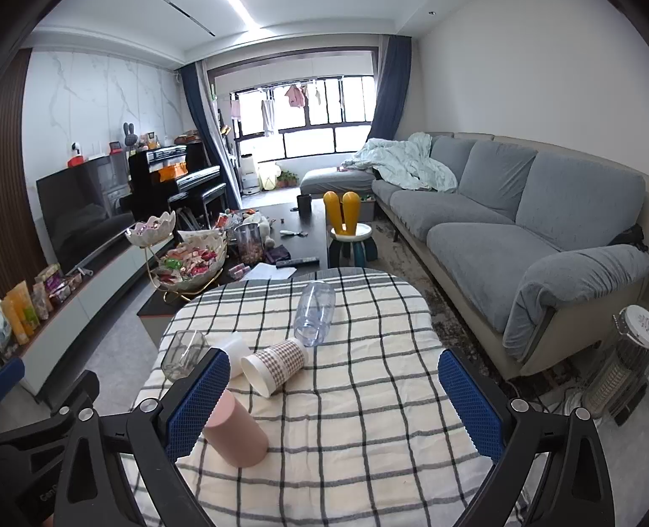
Query: Out of the point at (x=302, y=215) and the point at (x=268, y=91), which one is the farther away?
Result: The point at (x=268, y=91).
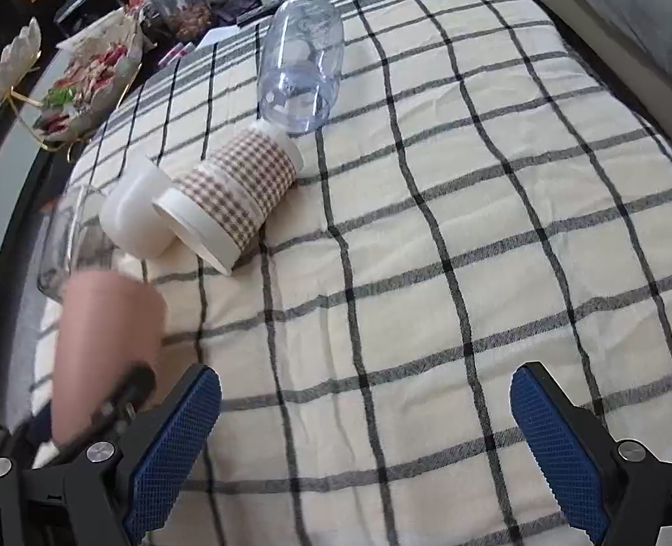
Query: Out of the point at (x=196, y=543) and the point at (x=171, y=341), which one is the farther away?
Result: The point at (x=171, y=341).
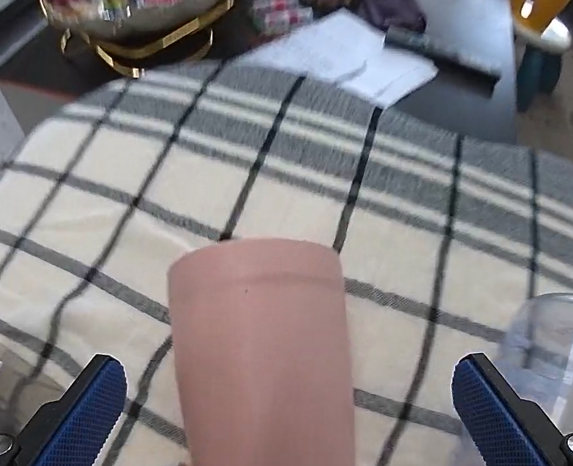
Query: Out of the point at (x=515, y=269) and the point at (x=259, y=116), which one is the farther away?
Result: The point at (x=259, y=116).
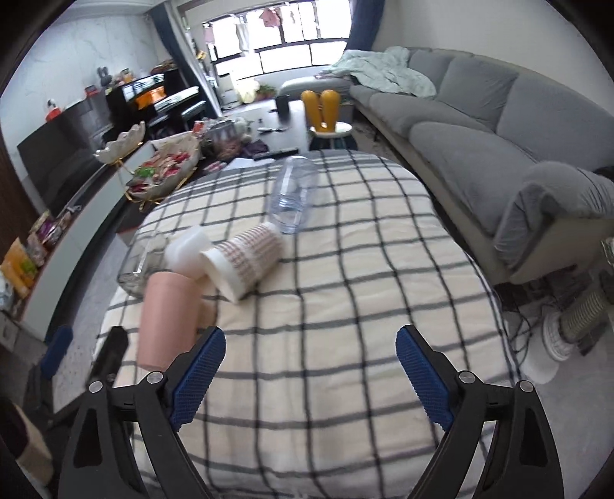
Query: Out of the point at (x=460, y=318) and the point at (x=439, y=385), which one is the farther away?
Result: The point at (x=460, y=318).
